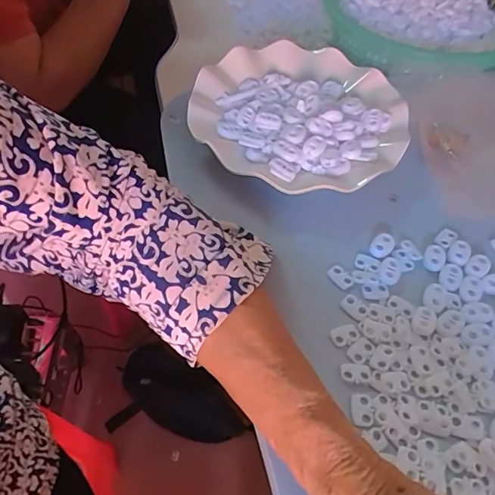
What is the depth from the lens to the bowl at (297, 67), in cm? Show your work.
Edge pixels: (186, 117), (409, 117)
Actual size parallel to the image plane ≈ 19.3 cm
Apparent size = 409 − 186 = 223 px
Focal length ≈ 450 px
Depth = focal length × actual size / apparent size = 450 × 19.3 / 223 = 38.9 cm
